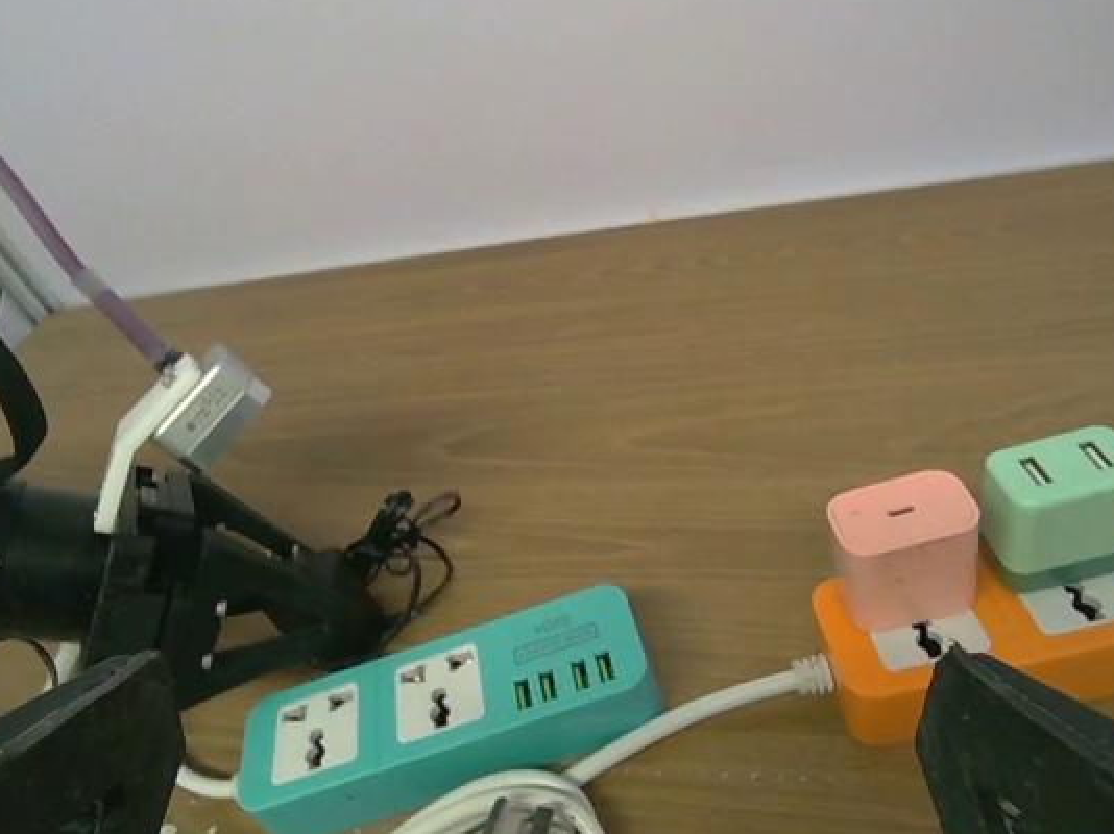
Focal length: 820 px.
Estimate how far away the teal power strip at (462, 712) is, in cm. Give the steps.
Physical size ≈ 15.7 cm
Edge pixels: (238, 787), (644, 652)
Size in the image = √((644 - 238)² + (787 - 652)²) = 428 px
Distance = focal length × physical size / size in the image = 820 × 15.7 / 428 = 30.1 cm
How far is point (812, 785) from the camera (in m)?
0.271
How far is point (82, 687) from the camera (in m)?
0.079
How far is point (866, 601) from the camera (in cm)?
26.2
